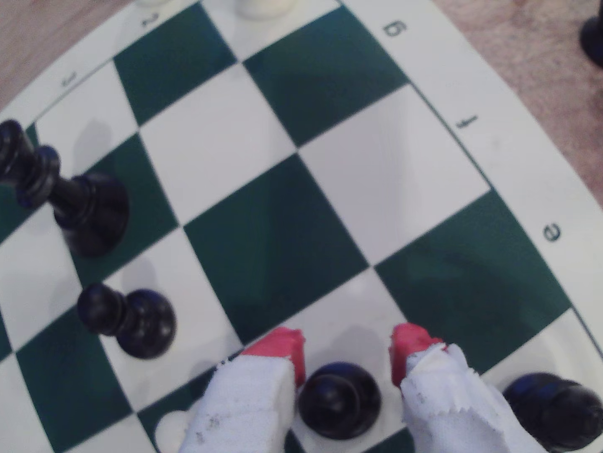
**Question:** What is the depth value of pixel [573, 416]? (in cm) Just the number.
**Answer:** 7.2

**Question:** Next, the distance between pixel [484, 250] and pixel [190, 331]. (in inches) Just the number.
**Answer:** 3.0

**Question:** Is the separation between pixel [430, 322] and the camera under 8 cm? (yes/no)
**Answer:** no

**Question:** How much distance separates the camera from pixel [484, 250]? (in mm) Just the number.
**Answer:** 120

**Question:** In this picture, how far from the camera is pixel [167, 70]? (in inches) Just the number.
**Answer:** 6.1

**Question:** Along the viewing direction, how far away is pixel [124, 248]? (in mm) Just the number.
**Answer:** 139

